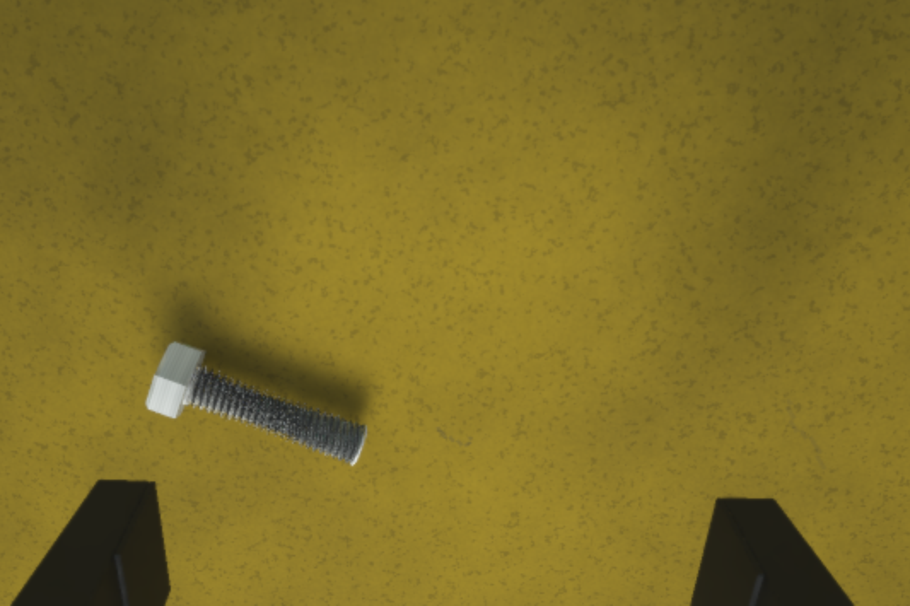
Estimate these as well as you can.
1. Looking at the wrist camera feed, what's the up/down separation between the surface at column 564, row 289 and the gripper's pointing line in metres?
0.026 m up relative to the gripper axis.
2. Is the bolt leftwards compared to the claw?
Yes
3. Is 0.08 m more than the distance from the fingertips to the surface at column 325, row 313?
Yes
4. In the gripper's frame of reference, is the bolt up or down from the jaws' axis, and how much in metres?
Nudge it 0.008 m up.
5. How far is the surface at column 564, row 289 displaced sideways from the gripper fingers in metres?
Roughly 0.023 m to the right for the surface at column 564, row 289.
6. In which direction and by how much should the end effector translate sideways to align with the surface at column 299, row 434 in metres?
Estimate: 0.023 m to the left.
